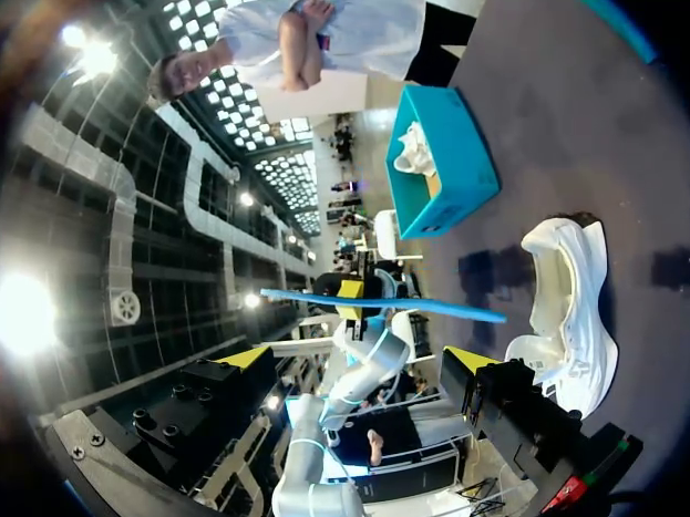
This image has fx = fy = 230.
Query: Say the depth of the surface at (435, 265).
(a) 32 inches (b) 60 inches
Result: a
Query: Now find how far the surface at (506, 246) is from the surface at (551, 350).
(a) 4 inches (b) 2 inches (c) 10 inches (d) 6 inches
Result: c
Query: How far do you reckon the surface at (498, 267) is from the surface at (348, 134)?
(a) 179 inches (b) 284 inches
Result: b
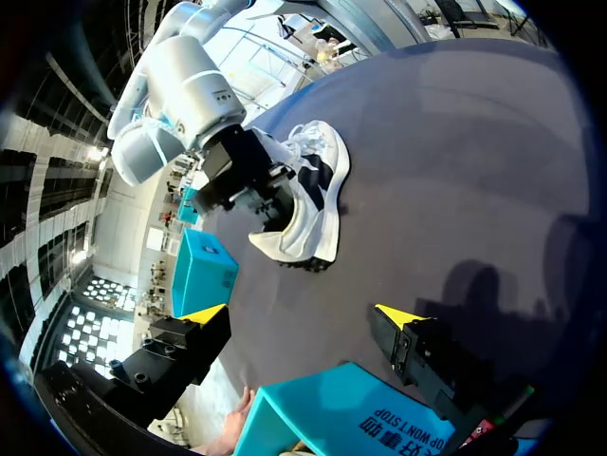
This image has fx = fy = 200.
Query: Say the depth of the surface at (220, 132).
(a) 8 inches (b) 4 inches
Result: a
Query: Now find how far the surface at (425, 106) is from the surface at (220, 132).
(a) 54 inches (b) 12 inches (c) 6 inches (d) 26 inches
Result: b
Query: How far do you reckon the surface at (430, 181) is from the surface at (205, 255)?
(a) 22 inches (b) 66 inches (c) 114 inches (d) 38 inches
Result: a
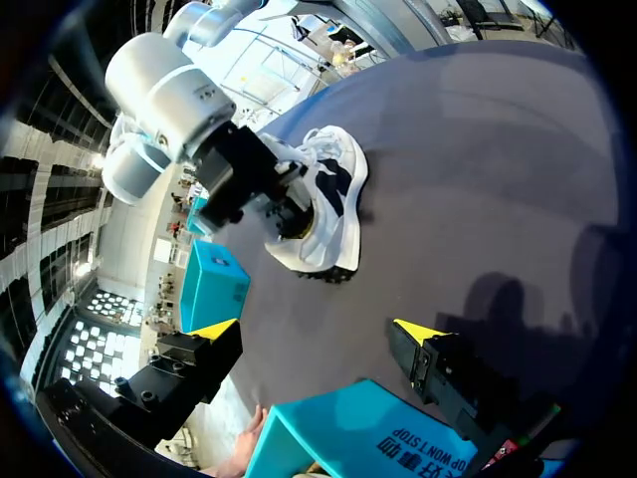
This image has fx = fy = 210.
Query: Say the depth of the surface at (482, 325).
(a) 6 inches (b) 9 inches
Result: a
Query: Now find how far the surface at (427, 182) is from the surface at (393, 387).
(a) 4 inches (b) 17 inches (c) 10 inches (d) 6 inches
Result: c
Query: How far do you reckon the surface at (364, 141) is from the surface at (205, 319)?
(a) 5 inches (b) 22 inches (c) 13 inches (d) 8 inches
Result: b
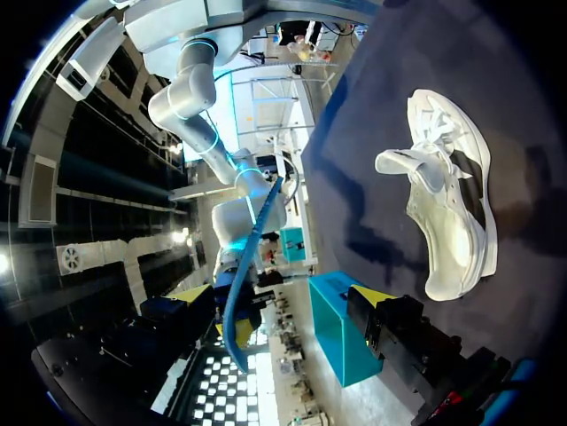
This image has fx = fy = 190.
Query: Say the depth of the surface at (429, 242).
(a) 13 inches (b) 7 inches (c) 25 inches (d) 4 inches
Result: b
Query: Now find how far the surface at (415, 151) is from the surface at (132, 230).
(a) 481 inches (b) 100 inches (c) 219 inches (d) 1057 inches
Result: c
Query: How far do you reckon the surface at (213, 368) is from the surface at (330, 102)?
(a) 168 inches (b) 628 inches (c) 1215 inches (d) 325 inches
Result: d
